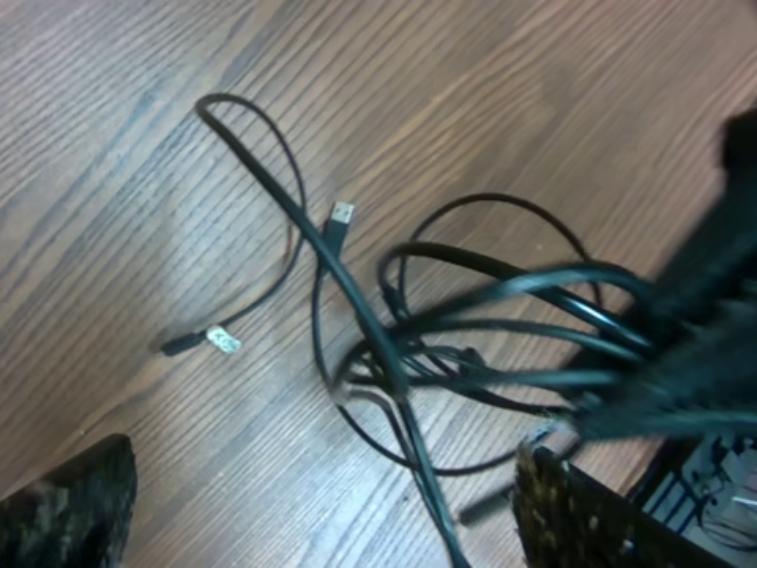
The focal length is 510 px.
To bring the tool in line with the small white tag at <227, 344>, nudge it left.
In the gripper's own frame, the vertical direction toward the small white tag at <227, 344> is down.
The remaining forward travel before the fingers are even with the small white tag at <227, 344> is 19.8 cm.
